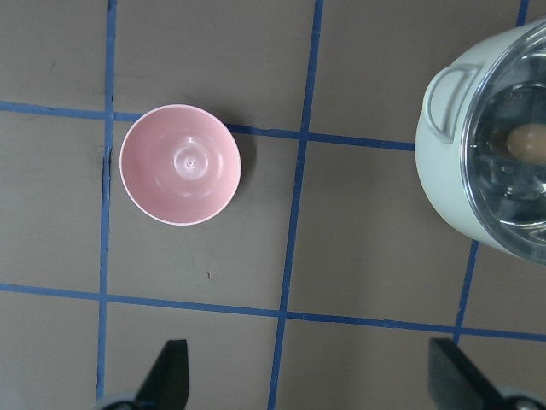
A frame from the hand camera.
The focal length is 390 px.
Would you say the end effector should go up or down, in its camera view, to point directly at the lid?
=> Camera frame says up.
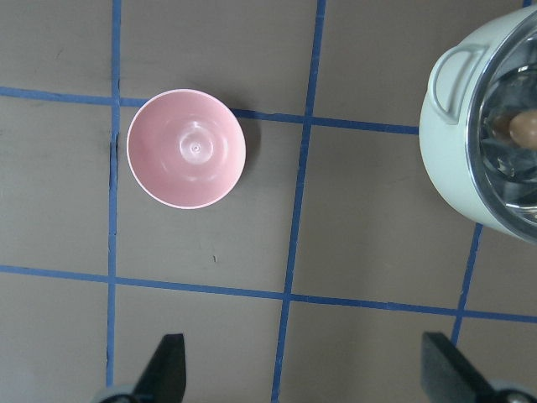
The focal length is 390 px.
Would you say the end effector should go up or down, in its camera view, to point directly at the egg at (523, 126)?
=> Camera frame says up.
